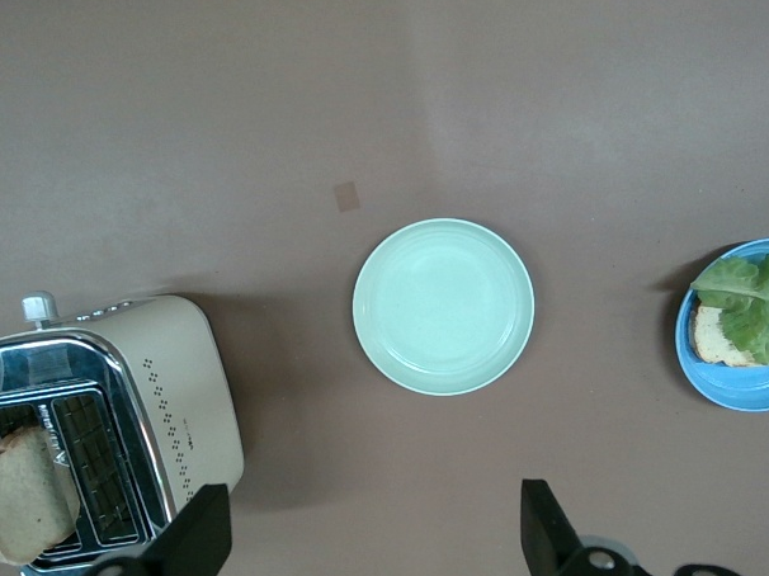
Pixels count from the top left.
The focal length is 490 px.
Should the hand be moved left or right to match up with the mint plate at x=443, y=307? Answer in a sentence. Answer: For the mint plate at x=443, y=307, it's right.
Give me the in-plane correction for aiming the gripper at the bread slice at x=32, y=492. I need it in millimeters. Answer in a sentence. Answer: It needs 305 mm left and 115 mm down.
